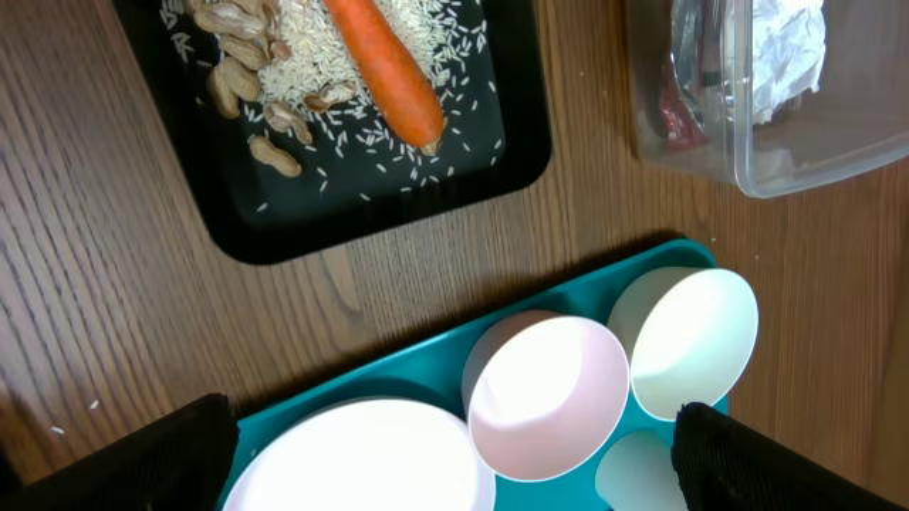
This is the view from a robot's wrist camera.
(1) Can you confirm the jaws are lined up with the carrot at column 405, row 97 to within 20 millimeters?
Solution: Nope
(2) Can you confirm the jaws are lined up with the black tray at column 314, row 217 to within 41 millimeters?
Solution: Nope
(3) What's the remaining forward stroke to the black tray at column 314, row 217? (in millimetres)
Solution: The black tray at column 314, row 217: 177 millimeters.
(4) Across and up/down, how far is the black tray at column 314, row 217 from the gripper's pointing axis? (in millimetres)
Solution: In the tool frame, pointing the fingers straight at the black tray at column 314, row 217 calls for a shift of 81 millimeters to the left and 24 millimeters down.
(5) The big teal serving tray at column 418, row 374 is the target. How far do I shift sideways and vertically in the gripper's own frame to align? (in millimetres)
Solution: Go 25 millimeters to the left and 137 millimeters down.
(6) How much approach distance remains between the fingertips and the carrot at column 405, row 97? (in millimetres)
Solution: 177 millimeters or so.
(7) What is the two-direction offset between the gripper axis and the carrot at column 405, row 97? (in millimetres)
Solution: To line the gripper up with the carrot at column 405, row 97 in its own frame, it should move 26 millimeters to the left and 42 millimeters up.
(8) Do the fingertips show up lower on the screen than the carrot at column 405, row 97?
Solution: Yep.
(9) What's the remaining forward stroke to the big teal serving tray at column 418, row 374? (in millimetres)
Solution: About 175 millimeters, forward only.
